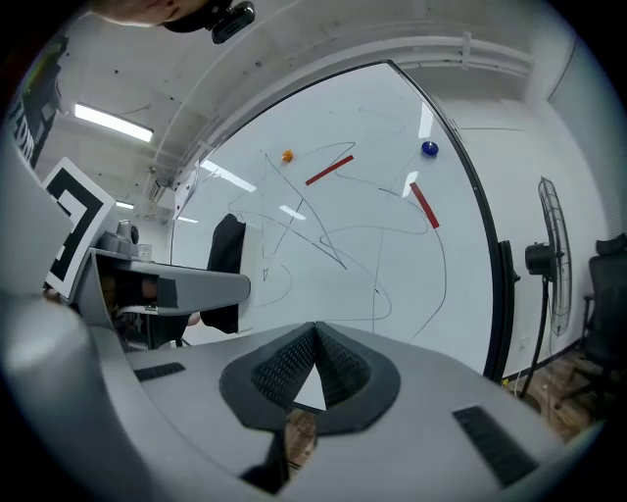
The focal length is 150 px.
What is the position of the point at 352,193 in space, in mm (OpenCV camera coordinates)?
(65, -97, 246)

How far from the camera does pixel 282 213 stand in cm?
30.7

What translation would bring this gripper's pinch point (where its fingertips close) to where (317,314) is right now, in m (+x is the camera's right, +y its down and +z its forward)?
(0.013, 0.063, 0.143)

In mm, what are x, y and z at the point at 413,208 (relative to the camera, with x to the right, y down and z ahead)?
(153, -63, 199)

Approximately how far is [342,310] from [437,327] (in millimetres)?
152

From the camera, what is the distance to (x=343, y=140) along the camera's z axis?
0.263 meters

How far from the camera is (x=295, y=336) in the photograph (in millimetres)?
82

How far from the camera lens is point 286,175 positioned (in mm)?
315

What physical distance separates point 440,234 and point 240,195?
0.464 m

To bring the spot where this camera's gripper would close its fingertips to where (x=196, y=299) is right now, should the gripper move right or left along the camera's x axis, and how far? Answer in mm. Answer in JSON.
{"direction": "left", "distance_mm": 76}

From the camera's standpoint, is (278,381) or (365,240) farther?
(365,240)

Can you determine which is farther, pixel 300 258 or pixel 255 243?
pixel 300 258

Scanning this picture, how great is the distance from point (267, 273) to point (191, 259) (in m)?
0.440

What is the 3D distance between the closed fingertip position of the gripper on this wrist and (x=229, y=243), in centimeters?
10.0

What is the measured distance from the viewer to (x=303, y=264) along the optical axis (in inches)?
10.75

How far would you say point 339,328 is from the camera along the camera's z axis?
0.305ft

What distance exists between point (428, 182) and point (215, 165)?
0.717 m

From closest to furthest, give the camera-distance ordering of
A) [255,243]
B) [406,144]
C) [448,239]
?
[255,243]
[448,239]
[406,144]

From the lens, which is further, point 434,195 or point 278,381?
point 434,195

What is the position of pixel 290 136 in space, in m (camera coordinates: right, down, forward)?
(-0.063, -0.292, 0.329)

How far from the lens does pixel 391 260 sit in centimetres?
20.9

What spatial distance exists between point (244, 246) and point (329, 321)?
0.619 ft

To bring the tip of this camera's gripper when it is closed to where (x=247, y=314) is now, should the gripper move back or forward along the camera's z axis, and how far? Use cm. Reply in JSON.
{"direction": "forward", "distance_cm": 2.2}

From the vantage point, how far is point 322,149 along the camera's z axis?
0.281 m

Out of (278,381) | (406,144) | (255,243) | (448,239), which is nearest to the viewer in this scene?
(278,381)

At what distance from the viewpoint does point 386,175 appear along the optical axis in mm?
222

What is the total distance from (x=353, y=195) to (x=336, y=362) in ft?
0.785
